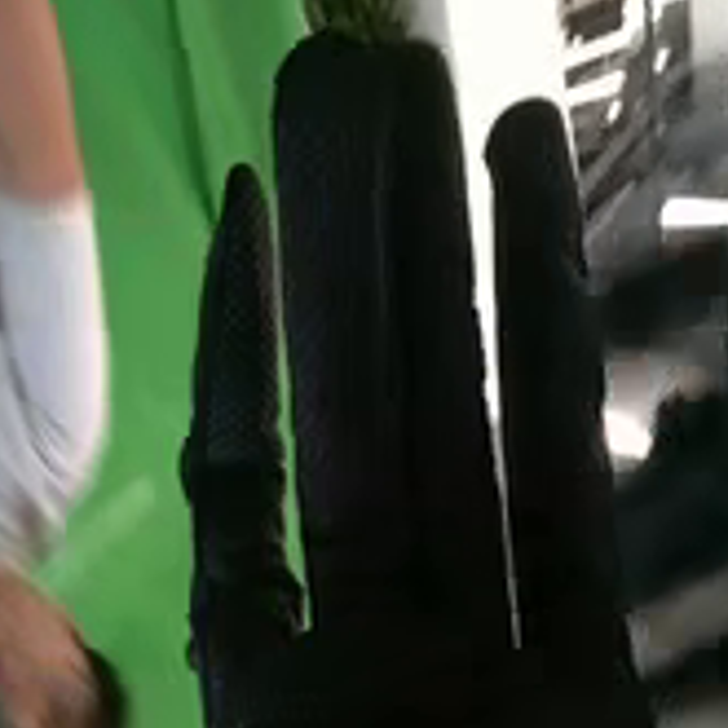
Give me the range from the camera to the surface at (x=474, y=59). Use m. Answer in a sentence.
Seen from the camera, the surface at (x=474, y=59) lies at a depth of 2.72 metres.
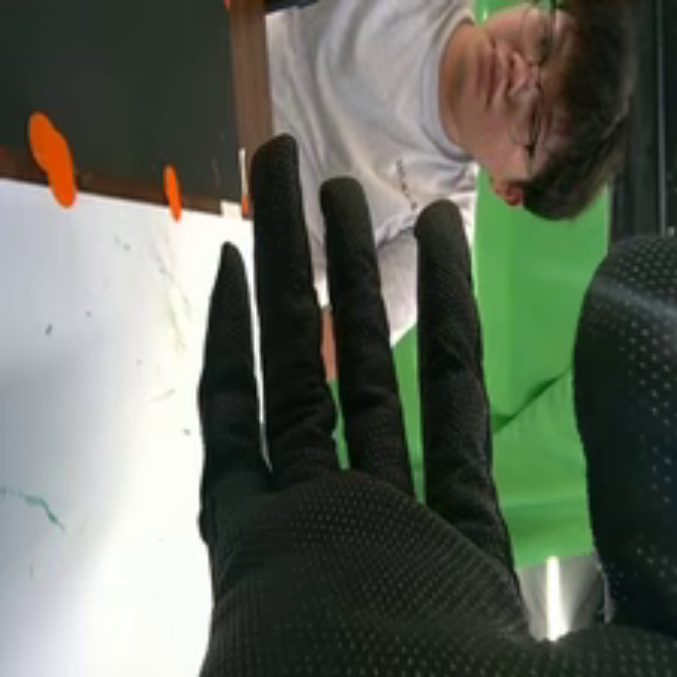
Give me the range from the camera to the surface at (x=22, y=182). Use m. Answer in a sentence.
Seen from the camera, the surface at (x=22, y=182) lies at a depth of 0.13 metres.
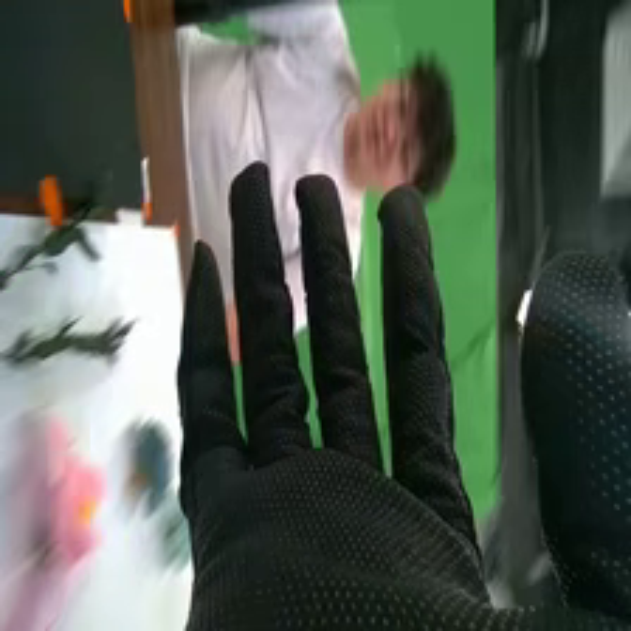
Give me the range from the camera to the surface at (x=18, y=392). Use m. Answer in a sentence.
Seen from the camera, the surface at (x=18, y=392) lies at a depth of 0.17 metres.
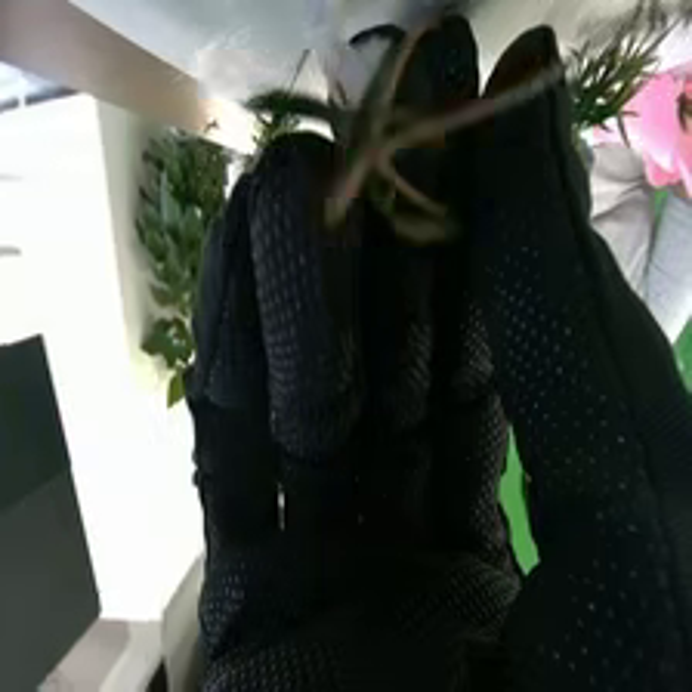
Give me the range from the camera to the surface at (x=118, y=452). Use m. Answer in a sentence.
Seen from the camera, the surface at (x=118, y=452) lies at a depth of 2.53 metres.
